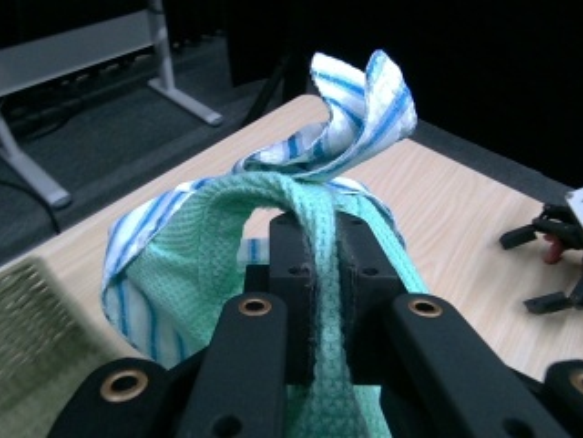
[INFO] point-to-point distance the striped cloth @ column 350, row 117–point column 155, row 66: 231.3 centimeters
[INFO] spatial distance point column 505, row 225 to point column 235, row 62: 144.0 centimeters
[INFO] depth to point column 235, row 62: 169.8 centimeters
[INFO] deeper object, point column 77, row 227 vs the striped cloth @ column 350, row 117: Point column 77, row 227
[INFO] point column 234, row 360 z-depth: 5.8 centimeters
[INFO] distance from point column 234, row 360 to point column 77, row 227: 50.0 centimeters
